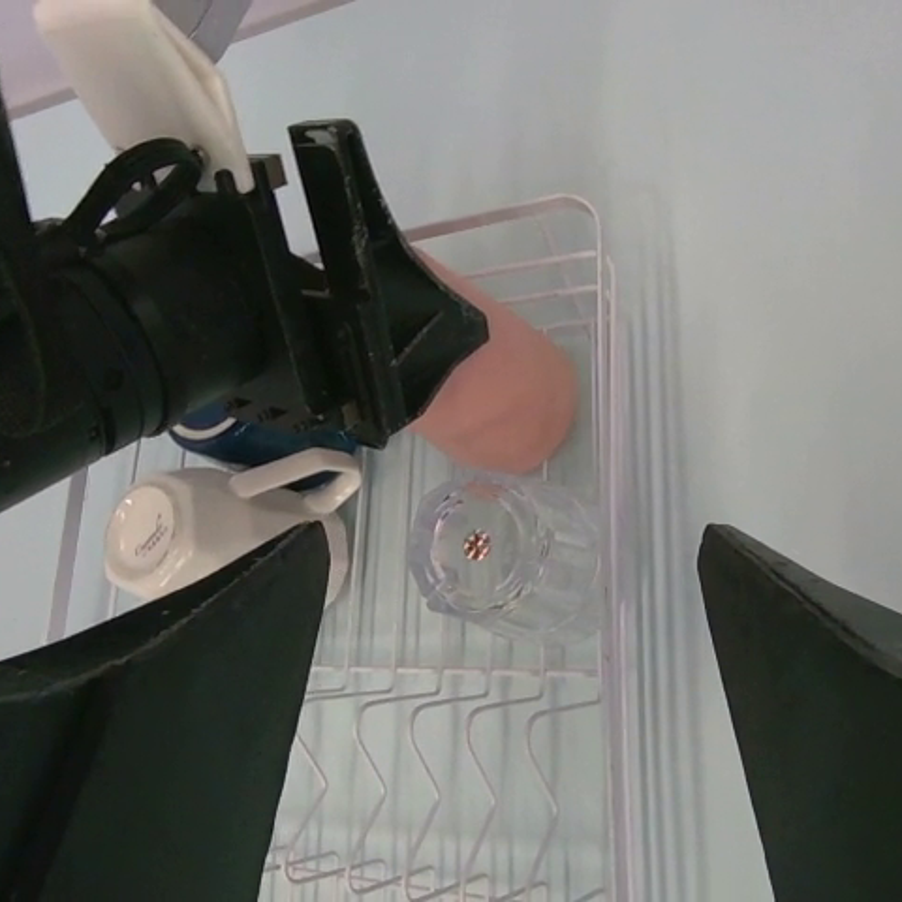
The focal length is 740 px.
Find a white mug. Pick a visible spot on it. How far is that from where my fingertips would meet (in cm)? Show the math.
Where the fingertips would meet: pixel (511, 539), depth ≈ 14.9 cm
White mug: pixel (181, 525), depth ≈ 34.3 cm
Forward = object depth - fingertip depth = 34.3 - 14.9 = 19.4 cm
Right of the fingertips ≈ -15.7 cm
Down from the fingertips ≈ 1.6 cm
Distance = √(forward² + right² + down²) = √(19.4² + (-15.7)² + 1.6²) = 25.0 cm
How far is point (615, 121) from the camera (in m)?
0.460
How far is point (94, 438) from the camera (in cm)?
19.0
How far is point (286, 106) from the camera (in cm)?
58.0
